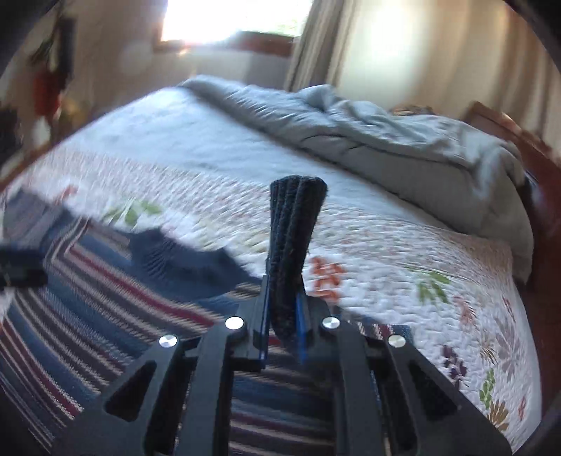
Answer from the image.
Question: Let me know the depth of the surface at (x=414, y=111). Reply in plain English.
Answer: 1.279 metres or so.

Question: need distance the surface at (x=270, y=373) to the surface at (x=334, y=225)
Reply in plain English.
Answer: Around 0.303 metres.

Question: What is the distance between the camera and the surface at (x=150, y=151)? Reply in plain English.
Answer: About 0.535 metres from the camera.

Question: is the camera less than 0.6 metres away from the surface at (x=193, y=84)
Yes or no?
Answer: no

Question: What's the depth to the surface at (x=442, y=112)? Reply in plain English.
Answer: Depth: 1.239 metres.

Question: depth of the surface at (x=334, y=225)
Reply in plain English.
Answer: 0.419 metres, roughly.

Question: distance from camera to the surface at (x=270, y=373)? Reply in plain English.
Answer: Maybe 0.192 metres.

Question: From this vantage point, how far off is the surface at (x=149, y=322)? Reply in plain English.
Answer: Depth: 0.202 metres.

